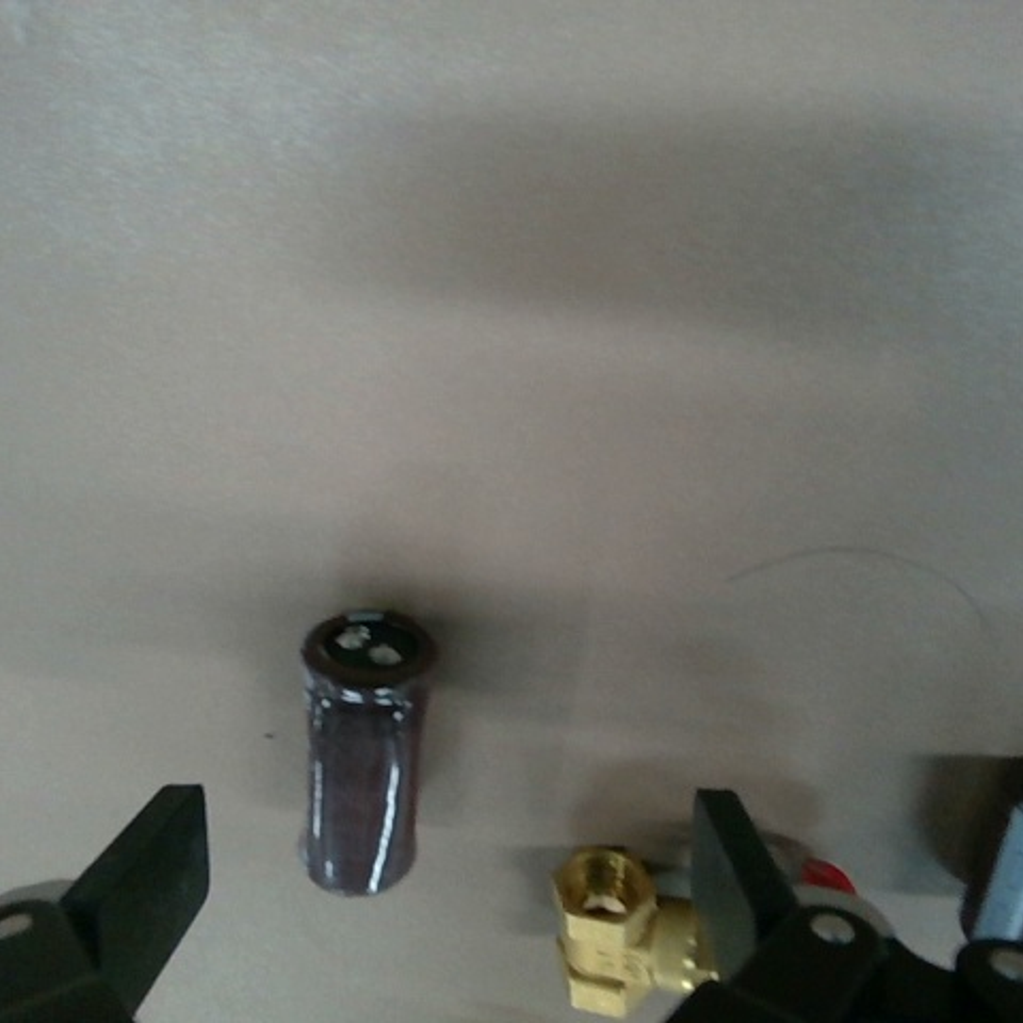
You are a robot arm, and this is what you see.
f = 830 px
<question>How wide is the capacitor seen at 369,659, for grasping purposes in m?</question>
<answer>It measures about 0.024 m.</answer>
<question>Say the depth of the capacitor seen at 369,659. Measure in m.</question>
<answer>Around 0.179 m.</answer>
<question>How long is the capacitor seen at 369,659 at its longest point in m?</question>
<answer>I'd put the capacitor seen at 369,659 at 0.066 m.</answer>
